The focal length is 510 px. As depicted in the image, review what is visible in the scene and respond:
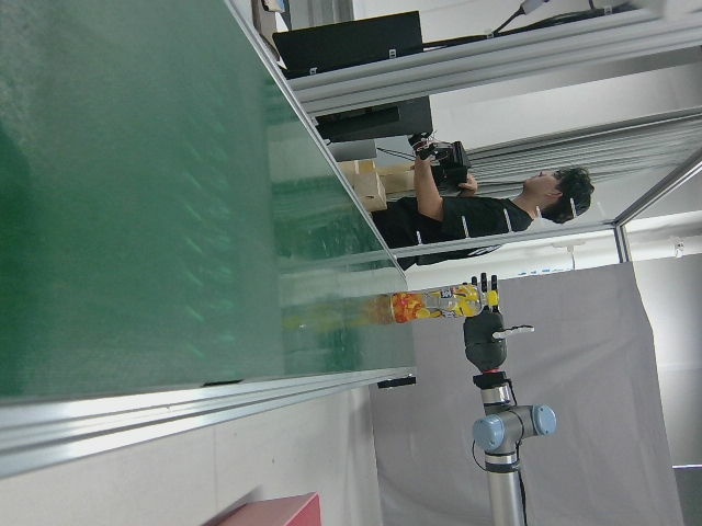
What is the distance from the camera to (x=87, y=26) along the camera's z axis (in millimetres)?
176

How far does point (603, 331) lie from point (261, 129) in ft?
5.227

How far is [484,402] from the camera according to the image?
1.365m

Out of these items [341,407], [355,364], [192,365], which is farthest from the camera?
[341,407]

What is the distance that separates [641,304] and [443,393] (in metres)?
0.703

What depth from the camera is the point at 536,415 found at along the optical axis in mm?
1245

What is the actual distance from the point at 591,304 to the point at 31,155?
175.9 cm

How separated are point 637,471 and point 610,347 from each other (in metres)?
0.380

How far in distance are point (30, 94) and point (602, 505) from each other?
1836mm

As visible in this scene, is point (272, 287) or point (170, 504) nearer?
point (272, 287)

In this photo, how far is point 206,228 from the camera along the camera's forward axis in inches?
9.83

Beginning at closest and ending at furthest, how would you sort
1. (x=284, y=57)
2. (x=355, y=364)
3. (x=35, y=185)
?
(x=35, y=185) < (x=355, y=364) < (x=284, y=57)

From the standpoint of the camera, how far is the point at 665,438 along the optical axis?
5.084ft

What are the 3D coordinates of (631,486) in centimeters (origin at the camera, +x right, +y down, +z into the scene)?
(85.5, 68.7, 154.8)

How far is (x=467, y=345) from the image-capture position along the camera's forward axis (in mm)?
1418

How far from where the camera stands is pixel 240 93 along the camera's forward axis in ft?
1.048

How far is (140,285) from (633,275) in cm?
176.9

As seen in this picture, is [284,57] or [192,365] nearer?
[192,365]

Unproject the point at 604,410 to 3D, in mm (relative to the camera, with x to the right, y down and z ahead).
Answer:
(800, 469, 1603)

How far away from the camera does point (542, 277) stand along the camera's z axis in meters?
1.706

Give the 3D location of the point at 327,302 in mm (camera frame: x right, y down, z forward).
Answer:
(-25, 39, 494)

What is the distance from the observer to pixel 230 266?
10.75 inches

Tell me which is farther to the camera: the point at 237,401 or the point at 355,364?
the point at 355,364
